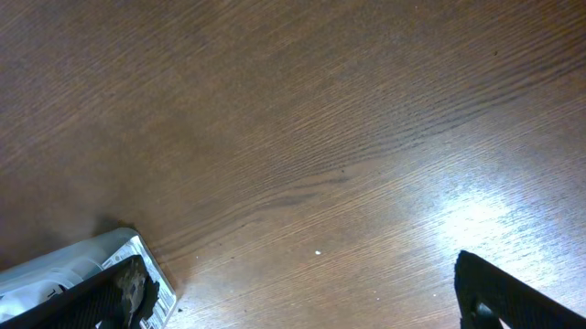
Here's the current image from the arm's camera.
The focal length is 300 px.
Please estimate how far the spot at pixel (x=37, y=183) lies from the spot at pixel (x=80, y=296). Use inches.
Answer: 13.3
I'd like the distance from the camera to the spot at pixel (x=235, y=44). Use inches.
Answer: 10.2
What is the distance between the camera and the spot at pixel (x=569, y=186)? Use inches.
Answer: 10.6
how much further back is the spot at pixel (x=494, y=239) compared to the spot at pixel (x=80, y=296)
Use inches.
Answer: 8.8
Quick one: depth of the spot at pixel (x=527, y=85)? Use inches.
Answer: 9.8
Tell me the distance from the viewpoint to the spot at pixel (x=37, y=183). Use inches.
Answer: 12.5
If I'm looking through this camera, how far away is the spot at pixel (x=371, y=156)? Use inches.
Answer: 10.9
